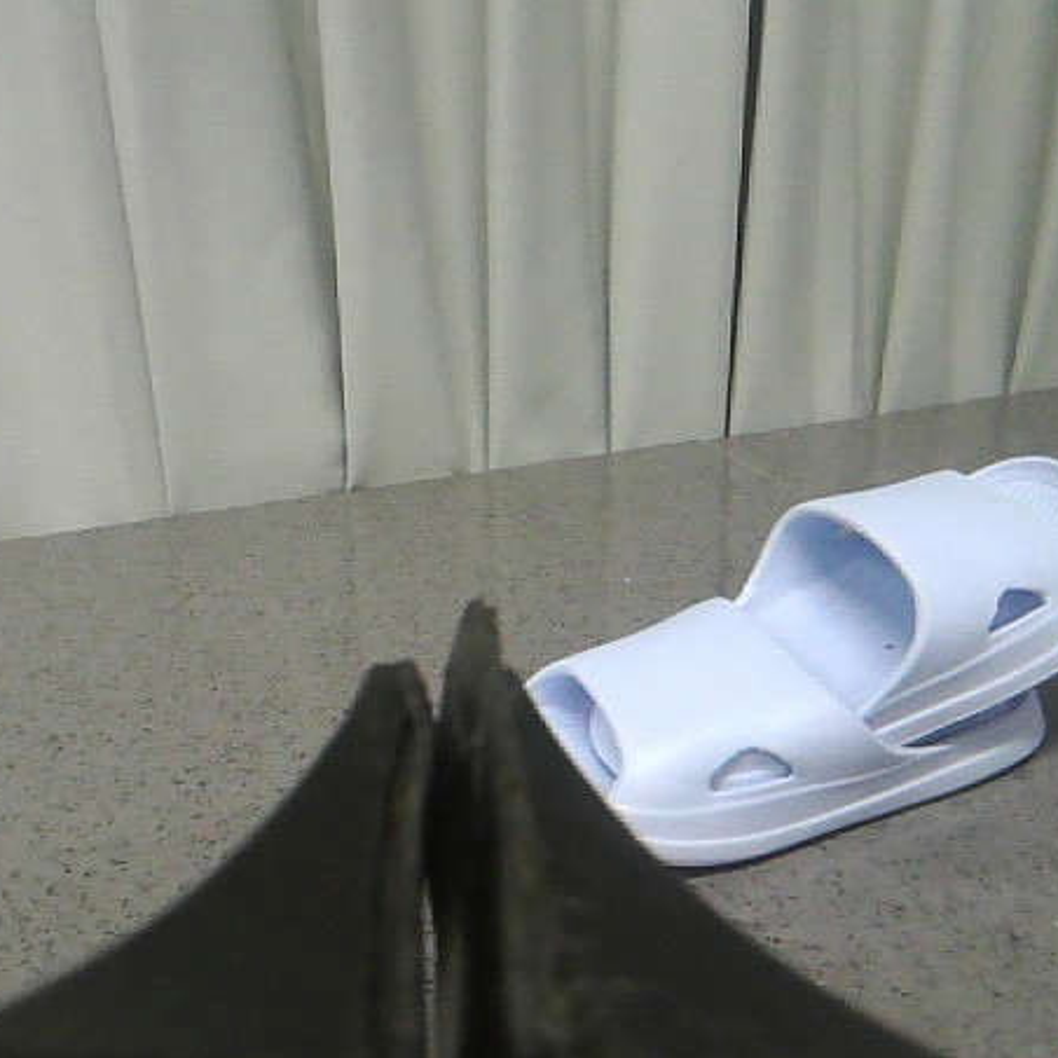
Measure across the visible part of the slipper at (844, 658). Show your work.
Physical size ≈ 12.1 cm
Edge pixels: (795, 509), (894, 808)
Size in the image = √((894 − 795)² + (808 − 509)²) = 315 px
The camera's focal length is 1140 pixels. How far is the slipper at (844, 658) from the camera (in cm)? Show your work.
Depth = focal length × physical size ÷ size in the image = 1140 × 12.1 ÷ 315 = 43.8 cm
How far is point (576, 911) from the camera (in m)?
0.07
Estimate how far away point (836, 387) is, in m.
0.88
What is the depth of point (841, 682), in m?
0.44
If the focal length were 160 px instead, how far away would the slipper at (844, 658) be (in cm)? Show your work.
Depth = focal length × physical size ÷ size in the image = 160 × 12.1 ÷ 315 = 6.1 cm
